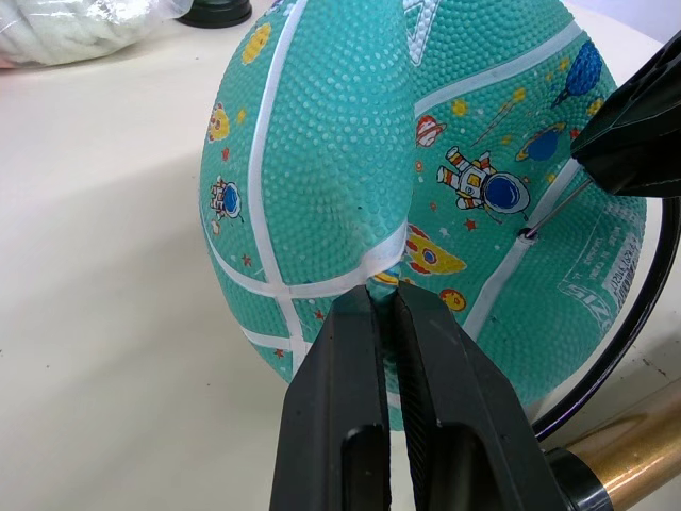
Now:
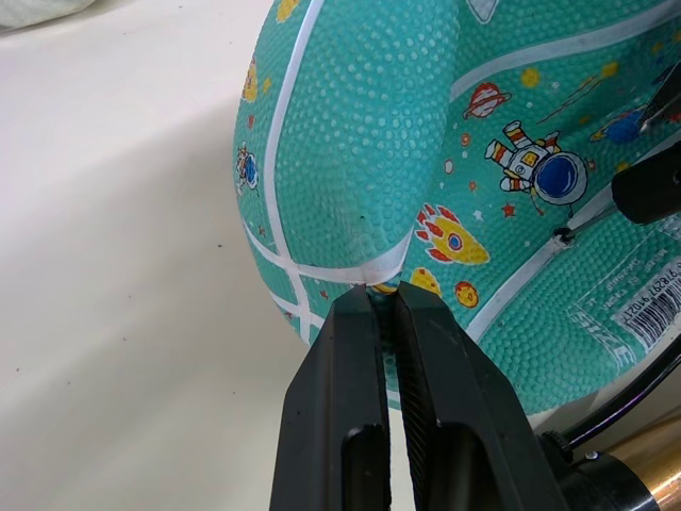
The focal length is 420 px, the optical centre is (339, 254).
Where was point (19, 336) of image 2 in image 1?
out of view
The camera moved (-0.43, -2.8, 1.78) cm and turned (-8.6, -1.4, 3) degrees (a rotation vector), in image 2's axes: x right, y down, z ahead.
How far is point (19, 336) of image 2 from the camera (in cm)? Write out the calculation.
Same point in image 1: out of view, so can't triangulate
Depth by eye ≈ 19.7 cm
